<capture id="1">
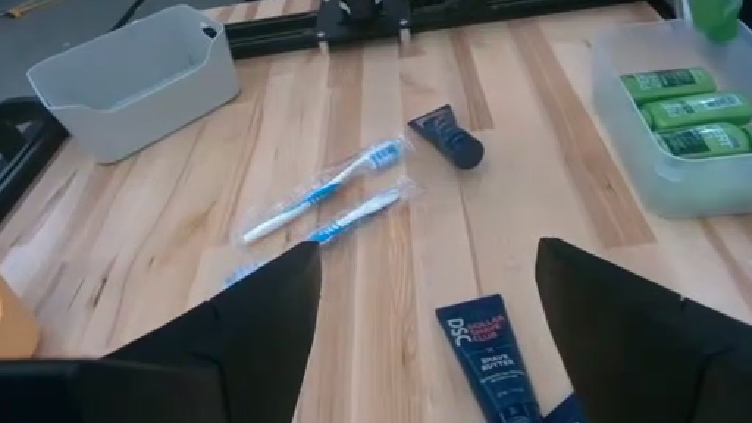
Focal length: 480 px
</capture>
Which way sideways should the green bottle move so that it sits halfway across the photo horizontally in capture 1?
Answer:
Left
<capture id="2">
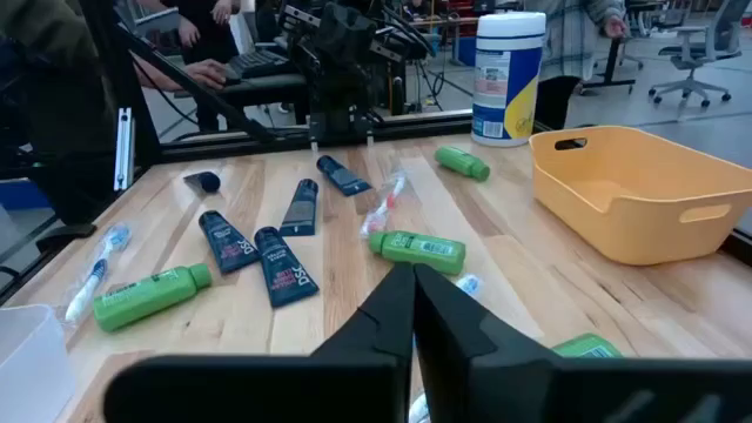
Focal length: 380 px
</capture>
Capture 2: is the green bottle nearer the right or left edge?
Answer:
Left
